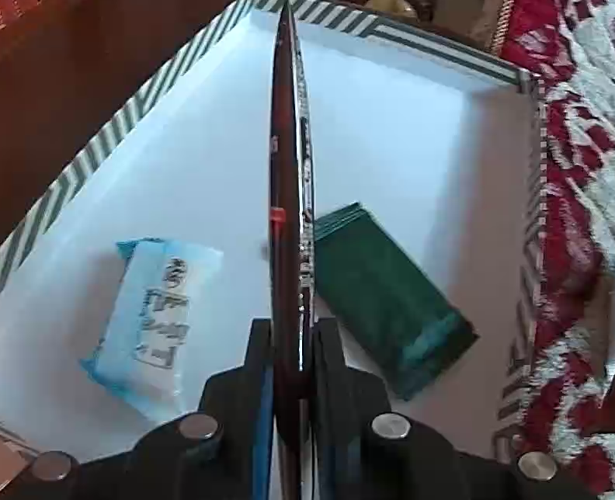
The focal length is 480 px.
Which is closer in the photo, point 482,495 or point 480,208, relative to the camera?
point 482,495

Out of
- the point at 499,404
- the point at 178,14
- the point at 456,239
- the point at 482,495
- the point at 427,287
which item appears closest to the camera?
the point at 482,495

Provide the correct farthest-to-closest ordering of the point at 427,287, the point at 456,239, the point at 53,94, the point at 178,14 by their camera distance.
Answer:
the point at 178,14 > the point at 53,94 > the point at 456,239 > the point at 427,287

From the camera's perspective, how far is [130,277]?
7.52 inches

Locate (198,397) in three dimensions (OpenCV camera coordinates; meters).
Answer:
(-0.045, 0.062, 0.188)

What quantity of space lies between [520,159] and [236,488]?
27.2 cm

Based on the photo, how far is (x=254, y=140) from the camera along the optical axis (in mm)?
272

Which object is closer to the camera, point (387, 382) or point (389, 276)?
point (387, 382)

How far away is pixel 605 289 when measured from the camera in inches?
9.99

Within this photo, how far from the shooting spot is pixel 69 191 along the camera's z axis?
8.29 inches

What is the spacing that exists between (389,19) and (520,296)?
0.689 ft

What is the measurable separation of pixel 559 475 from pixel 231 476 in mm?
56

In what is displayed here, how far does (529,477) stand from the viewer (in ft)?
0.218

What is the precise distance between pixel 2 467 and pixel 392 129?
28.6 centimetres

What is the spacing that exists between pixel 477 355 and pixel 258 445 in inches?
6.27

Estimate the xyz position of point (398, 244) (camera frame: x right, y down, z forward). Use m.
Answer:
(0.046, -0.003, 0.236)

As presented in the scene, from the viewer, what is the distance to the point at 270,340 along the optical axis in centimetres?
11.1

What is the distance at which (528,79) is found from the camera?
0.294 meters

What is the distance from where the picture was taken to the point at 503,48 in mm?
421

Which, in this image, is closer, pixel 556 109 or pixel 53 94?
pixel 53 94

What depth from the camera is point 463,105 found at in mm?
313

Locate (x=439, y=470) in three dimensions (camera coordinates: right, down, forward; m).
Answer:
(0.021, 0.036, 0.070)

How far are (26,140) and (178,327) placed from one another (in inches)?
7.05
